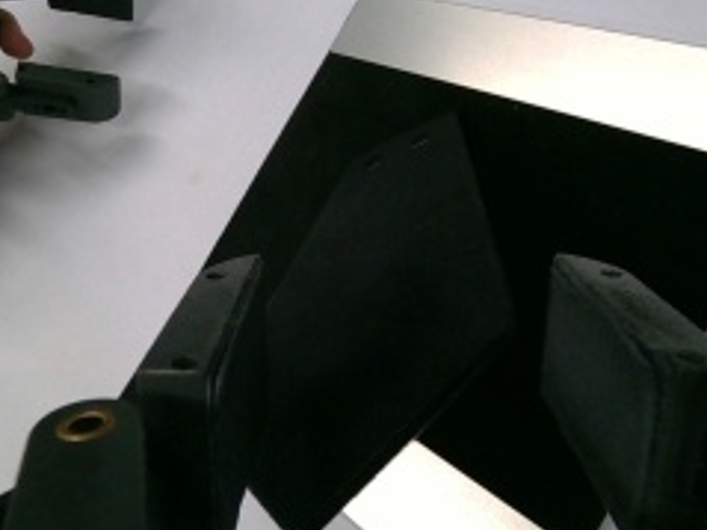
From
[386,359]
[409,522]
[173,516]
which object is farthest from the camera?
[409,522]

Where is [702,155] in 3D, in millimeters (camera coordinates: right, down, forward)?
(91, -29, 166)

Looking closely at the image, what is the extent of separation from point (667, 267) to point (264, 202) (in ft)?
0.45

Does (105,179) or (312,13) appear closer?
(312,13)

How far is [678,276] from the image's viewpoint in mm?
160

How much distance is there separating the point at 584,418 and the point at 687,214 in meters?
0.10

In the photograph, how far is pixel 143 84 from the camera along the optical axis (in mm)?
302

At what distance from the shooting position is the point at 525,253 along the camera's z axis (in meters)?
0.18

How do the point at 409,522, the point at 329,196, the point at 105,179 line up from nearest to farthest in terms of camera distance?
the point at 409,522 → the point at 329,196 → the point at 105,179

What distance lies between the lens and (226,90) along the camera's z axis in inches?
10.67

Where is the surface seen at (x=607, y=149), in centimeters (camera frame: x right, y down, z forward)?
(7.1, -3.2, 17.9)

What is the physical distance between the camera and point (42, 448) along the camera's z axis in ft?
0.21

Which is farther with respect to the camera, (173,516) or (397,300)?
(397,300)

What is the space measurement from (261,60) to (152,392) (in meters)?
0.22

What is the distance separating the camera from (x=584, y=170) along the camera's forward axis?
180 millimetres

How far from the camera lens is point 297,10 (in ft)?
0.87

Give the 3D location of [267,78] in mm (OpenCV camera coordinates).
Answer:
(-35, -76, 261)

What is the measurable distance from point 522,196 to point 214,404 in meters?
0.14

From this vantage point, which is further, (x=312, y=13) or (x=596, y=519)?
(x=312, y=13)

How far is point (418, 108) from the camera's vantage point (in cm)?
21.6

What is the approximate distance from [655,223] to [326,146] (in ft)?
0.38

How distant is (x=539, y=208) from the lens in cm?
18.3

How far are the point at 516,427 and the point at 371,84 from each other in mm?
129
